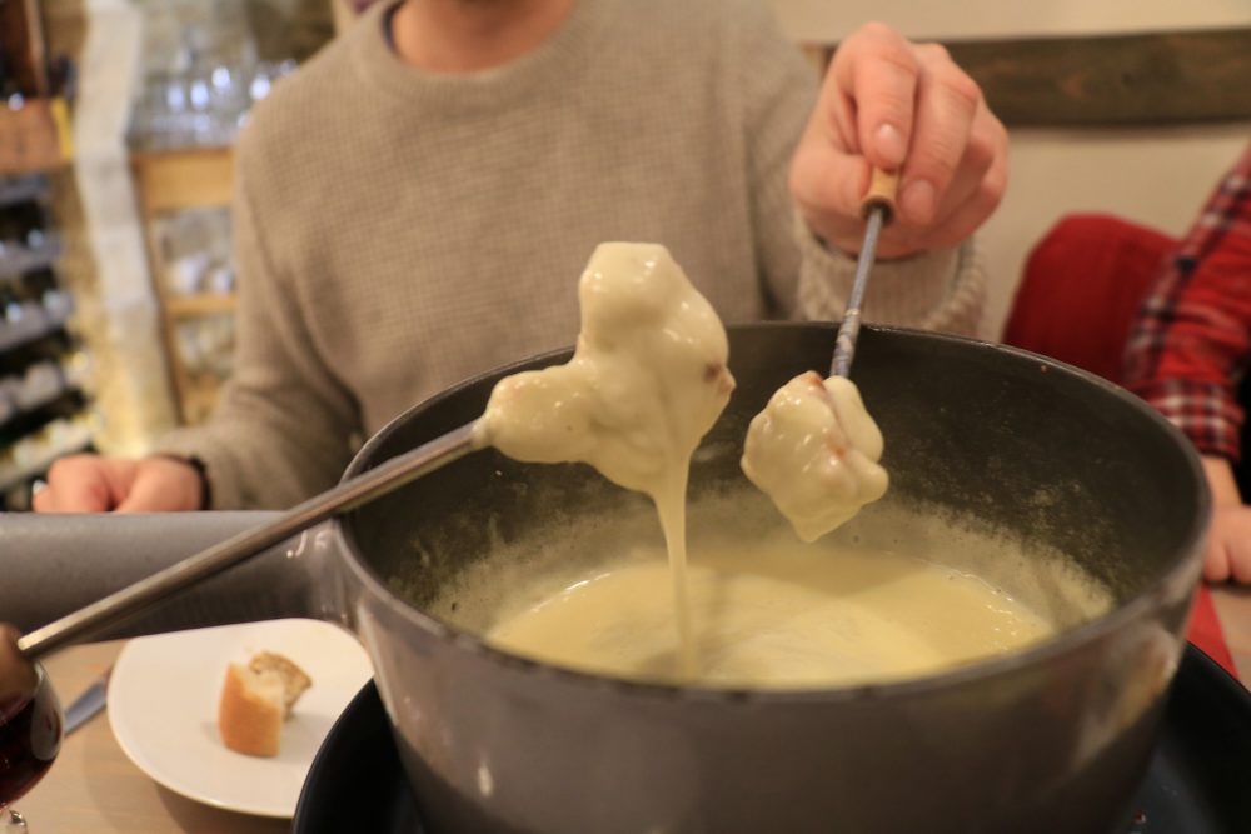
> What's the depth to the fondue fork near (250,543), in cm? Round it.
38 centimetres
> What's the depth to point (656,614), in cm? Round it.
52 centimetres
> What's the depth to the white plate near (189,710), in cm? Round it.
57 centimetres
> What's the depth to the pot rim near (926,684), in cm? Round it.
33 centimetres
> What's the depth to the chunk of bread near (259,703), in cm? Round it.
55 centimetres
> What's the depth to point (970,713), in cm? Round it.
33 centimetres
